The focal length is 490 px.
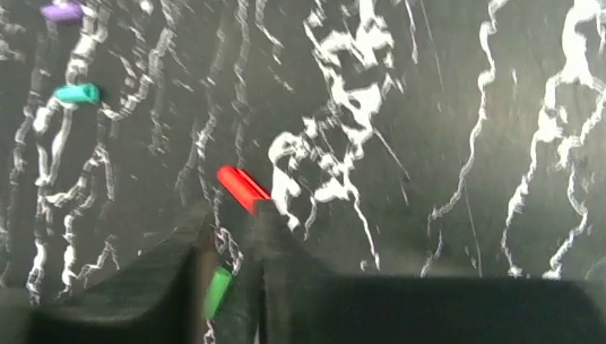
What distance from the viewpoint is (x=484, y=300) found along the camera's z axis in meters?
0.036

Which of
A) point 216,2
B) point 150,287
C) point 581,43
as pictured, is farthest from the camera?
point 216,2

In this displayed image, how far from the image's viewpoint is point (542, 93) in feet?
0.772

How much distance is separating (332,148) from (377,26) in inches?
2.76

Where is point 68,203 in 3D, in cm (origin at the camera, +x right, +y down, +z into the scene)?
(-17.8, 2.4, 35.7)

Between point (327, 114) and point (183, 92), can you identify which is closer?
point (327, 114)

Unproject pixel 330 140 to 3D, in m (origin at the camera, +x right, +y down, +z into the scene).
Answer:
(0.015, -0.017, 0.276)

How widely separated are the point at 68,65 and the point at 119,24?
58 mm

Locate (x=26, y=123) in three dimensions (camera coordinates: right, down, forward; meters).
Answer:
(-0.224, -0.039, 0.376)

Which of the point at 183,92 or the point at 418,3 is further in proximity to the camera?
the point at 183,92

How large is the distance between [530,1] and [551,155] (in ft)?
0.240

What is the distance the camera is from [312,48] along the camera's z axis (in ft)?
0.918

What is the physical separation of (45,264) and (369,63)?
0.286 m

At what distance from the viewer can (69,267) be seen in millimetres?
355

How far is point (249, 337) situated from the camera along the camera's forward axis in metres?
0.295

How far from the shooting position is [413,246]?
258mm

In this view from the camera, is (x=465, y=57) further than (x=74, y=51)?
No

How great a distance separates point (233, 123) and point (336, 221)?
0.286ft

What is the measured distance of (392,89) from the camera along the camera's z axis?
0.861 ft

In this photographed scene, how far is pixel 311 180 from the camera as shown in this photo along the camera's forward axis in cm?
28.0

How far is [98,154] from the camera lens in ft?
1.131

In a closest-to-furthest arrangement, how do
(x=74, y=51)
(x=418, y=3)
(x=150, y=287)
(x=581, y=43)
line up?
(x=150, y=287) → (x=581, y=43) → (x=418, y=3) → (x=74, y=51)

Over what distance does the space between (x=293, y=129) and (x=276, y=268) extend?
19.9cm
